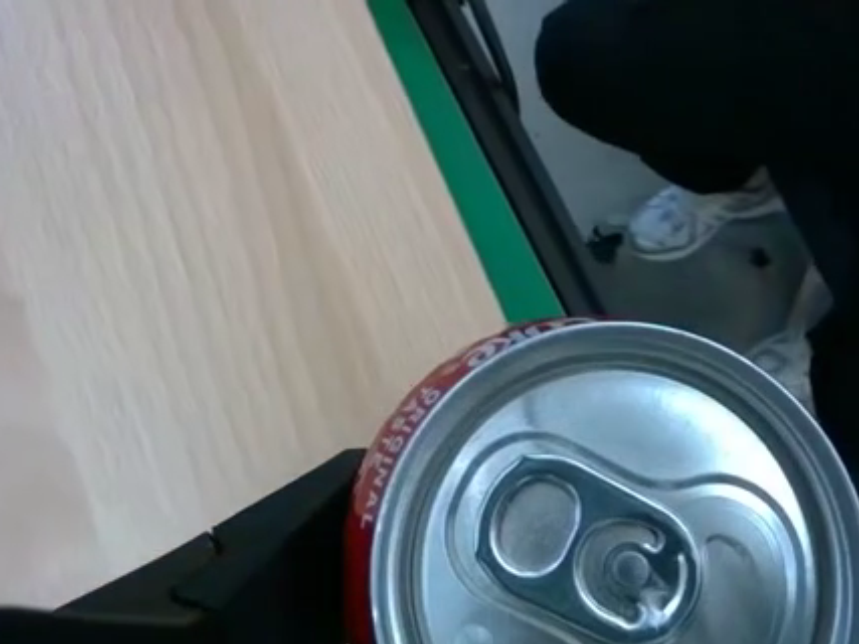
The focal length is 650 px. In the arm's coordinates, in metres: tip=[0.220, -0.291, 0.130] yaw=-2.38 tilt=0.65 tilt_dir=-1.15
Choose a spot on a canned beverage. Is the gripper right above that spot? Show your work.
Canned beverage: at (610, 534)
Going straight down, the gripper lands at: (575, 483)
Gap right in the image ≈ -0.006 m, after correcting for the viewing angle (in raw pixels, the point is right of the landing spot)
Gap up in the image ≈ -0.008 m
Image right, in the arm's axes = (cos(yaw), sin(yaw)) = (cos(-2.38), sin(-2.38)) = (-0.724, -0.690)
Image up, in the arm's axes = (-sin(yaw), cos(yaw)) = (0.690, -0.724)
Move = gap right * image right + gap up * image up = -0.006 * (-0.724, -0.690) + (-0.008) * (0.690, -0.724) = (-0.001, 0.010) m
Goal = tip + move = (0.220, -0.291) + (-0.001, 0.010) = (0.219, -0.281) m
Length of the move = sqrt((-0.001)^2 + 0.010^2) = 0.010 m
Lined up (within 0.02 m)? 0.010 < 0.02, so yes
